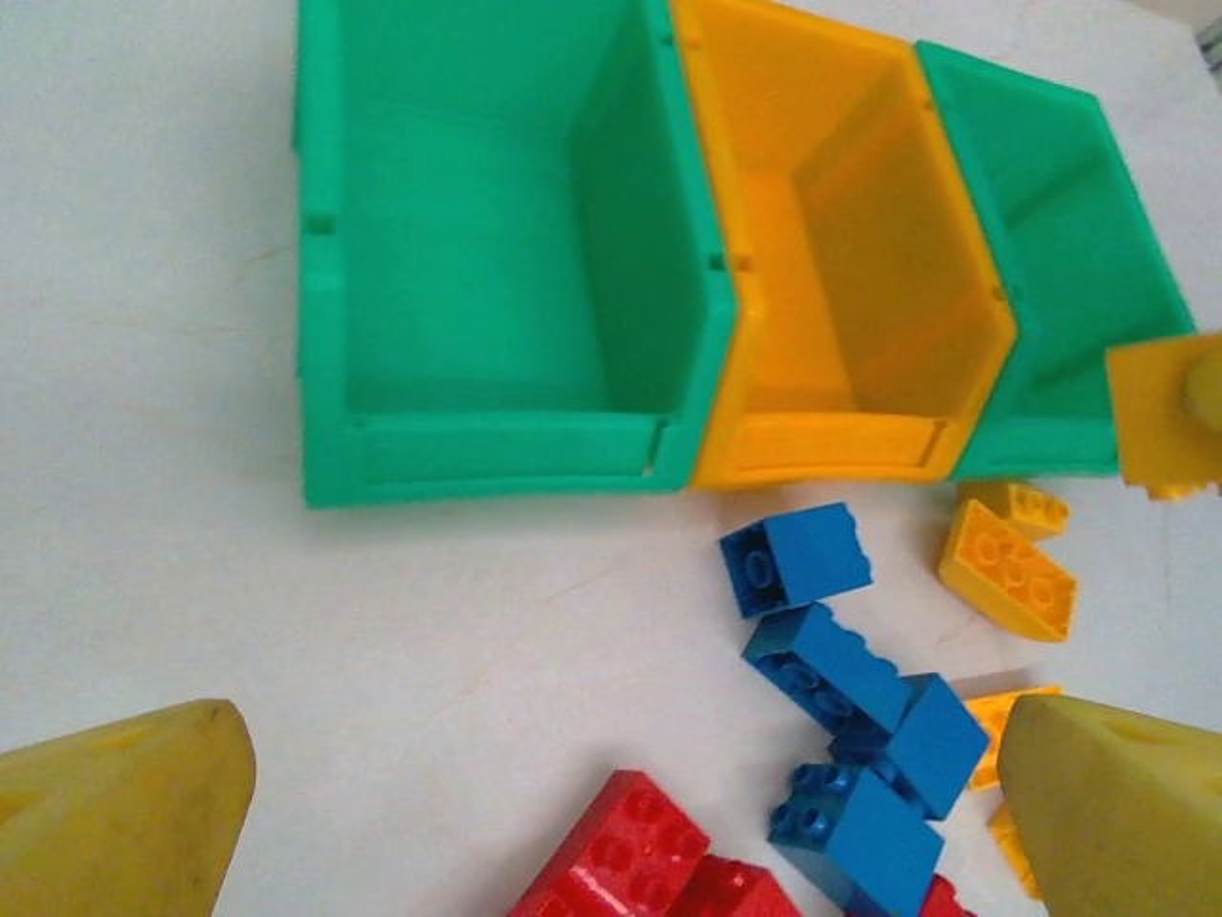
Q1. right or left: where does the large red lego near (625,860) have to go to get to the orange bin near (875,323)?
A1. right

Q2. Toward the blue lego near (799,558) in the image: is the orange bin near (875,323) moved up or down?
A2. down

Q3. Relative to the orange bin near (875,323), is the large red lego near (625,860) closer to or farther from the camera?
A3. closer

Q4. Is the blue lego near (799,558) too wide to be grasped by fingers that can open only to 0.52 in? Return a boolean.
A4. true

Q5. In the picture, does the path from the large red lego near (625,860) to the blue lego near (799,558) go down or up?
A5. up

